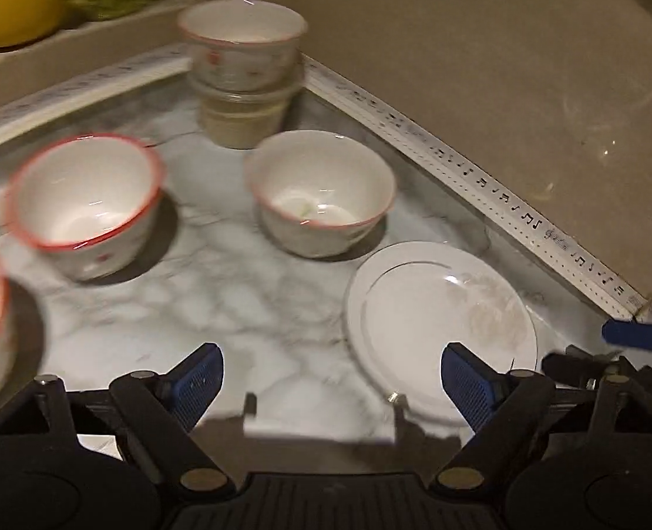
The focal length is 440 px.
Out of pixel 178,97 and pixel 487,488, which is closer in?
=> Pixel 487,488
Out of pixel 348,40 and pixel 101,159, which is closer in?
=> Pixel 101,159
Out of pixel 453,255 and pixel 306,119, which is closer in?
=> Pixel 453,255
distance from camera to pixel 35,273?
=> 293 mm
Checking: how far is pixel 348,40 from pixel 35,273?
=> 346 mm
